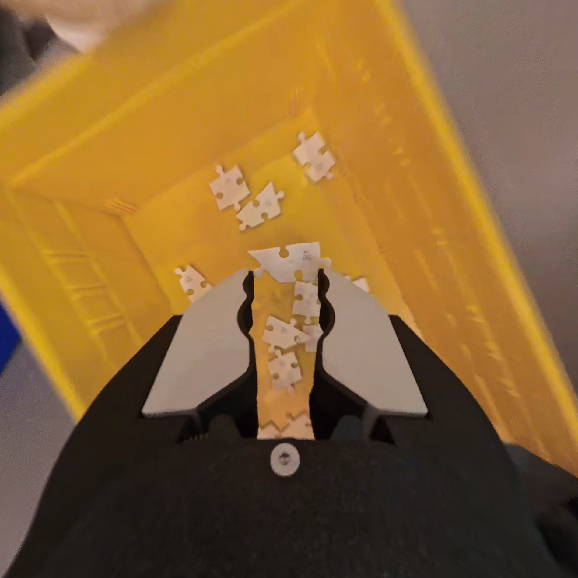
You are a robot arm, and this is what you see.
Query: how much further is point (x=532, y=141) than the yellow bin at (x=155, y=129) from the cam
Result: 4.3cm
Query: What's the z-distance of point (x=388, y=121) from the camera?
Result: 12.4cm
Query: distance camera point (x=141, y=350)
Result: 7.8cm
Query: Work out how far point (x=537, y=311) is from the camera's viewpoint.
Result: 20.3cm
